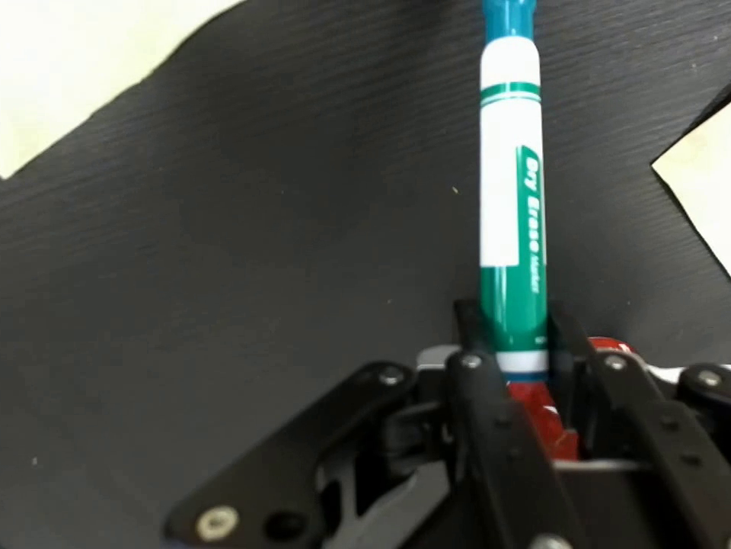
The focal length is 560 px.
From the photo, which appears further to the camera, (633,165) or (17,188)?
(633,165)

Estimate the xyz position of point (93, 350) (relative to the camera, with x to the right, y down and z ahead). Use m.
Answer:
(-0.112, 0.032, 0.241)

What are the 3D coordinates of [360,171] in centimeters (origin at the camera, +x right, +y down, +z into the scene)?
(-0.2, -4.0, 21.6)

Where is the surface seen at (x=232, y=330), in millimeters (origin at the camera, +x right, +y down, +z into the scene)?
(-57, 24, 246)

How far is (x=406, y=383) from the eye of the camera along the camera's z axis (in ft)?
0.38

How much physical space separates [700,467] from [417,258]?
16.5 centimetres

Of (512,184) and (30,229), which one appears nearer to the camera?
(512,184)

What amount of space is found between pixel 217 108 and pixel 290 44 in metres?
0.03

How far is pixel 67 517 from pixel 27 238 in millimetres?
159

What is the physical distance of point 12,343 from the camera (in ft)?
0.77

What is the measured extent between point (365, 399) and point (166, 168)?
0.13 m

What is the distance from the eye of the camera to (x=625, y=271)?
0.865ft

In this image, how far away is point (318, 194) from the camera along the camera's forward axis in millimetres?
219

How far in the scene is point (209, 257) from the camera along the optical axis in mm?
226

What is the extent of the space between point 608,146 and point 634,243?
0.06m

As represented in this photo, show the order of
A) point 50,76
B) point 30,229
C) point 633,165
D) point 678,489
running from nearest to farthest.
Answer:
point 678,489 → point 50,76 → point 30,229 → point 633,165

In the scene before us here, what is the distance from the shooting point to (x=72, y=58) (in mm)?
182

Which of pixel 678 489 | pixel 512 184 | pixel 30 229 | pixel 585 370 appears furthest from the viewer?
pixel 30 229

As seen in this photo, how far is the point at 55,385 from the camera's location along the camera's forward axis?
0.25 metres

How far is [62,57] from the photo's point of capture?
18.1cm

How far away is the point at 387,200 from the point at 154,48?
9.6 cm

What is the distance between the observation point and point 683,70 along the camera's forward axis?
8.44 inches

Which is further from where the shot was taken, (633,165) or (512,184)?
(633,165)
